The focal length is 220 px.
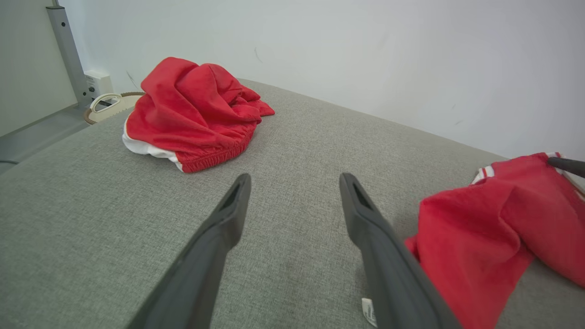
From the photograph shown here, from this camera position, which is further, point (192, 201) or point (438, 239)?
point (192, 201)

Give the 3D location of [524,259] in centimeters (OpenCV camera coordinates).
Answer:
(20.2, 8.9, 17.7)

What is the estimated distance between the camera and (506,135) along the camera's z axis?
0.537 metres

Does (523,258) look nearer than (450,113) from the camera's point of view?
Yes

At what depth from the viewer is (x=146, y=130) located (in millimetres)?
195

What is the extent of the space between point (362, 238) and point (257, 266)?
4.32 inches

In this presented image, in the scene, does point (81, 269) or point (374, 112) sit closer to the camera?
point (81, 269)

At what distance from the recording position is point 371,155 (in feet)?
0.933

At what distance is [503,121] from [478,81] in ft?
0.418

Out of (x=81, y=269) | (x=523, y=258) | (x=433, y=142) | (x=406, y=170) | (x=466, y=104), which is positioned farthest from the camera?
(x=466, y=104)

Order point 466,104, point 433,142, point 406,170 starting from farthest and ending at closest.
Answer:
point 466,104 → point 433,142 → point 406,170

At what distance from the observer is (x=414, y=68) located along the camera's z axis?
1.703 ft

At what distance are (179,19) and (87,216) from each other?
0.616 m

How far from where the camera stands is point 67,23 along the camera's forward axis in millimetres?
606

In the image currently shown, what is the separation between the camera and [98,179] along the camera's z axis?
198 mm

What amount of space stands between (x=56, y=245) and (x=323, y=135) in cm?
28.0

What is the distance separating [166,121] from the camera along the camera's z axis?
0.188 m

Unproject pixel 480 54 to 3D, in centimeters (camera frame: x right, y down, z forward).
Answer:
(42.1, -22.7, 47.2)

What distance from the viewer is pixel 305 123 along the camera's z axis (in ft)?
1.067

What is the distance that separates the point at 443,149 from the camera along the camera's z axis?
35.2cm

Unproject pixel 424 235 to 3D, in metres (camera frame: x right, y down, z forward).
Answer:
(0.102, 0.060, 0.166)

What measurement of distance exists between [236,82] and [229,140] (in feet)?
0.289

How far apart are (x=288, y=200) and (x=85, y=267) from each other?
0.155 metres
